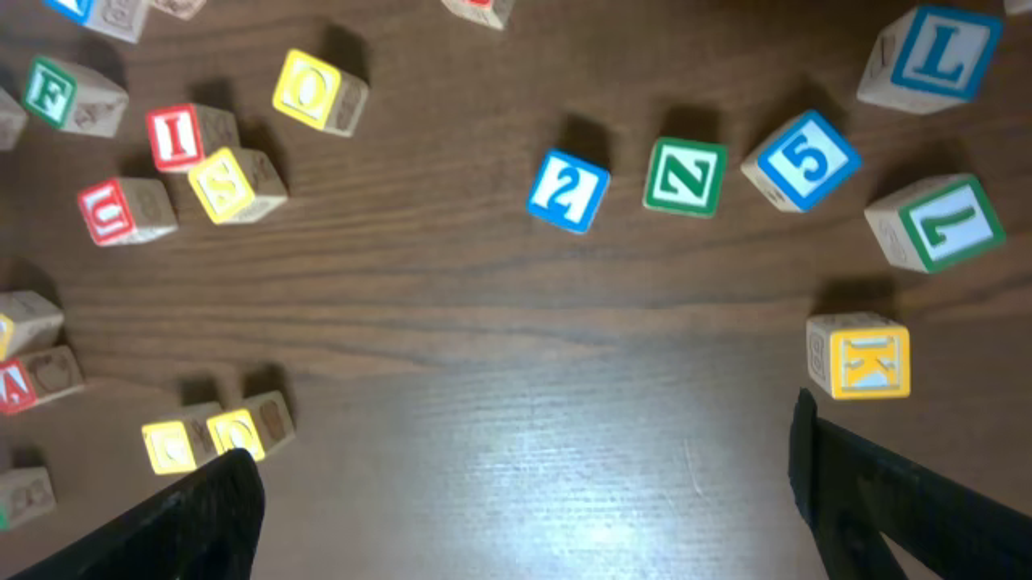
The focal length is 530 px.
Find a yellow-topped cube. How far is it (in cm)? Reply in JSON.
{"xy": [858, 343], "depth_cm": 22.0}
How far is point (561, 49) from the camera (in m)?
0.254
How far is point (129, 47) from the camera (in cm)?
29.9
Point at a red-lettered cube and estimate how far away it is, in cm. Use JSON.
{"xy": [191, 129], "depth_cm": 26.6}
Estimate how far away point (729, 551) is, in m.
0.276
